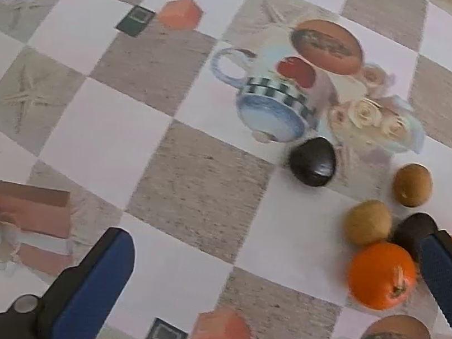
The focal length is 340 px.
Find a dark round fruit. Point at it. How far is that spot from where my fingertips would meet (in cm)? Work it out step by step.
Where the fingertips would meet: at (273, 219), depth ≈ 13.1 cm
Dark round fruit: at (312, 161), depth ≈ 18.0 cm
Forward = object depth − fingertip depth = 18.0 − 13.1 = 4.9 cm
Right of the fingertips ≈ 2.1 cm
Down from the fingertips ≈ -1.8 cm
Distance = √(forward² + right² + down²) = √(4.9² + 2.1² + (-1.8)²) = 5.6 cm
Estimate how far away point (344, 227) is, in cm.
18.9
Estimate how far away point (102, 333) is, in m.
0.14
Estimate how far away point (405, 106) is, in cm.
22.3
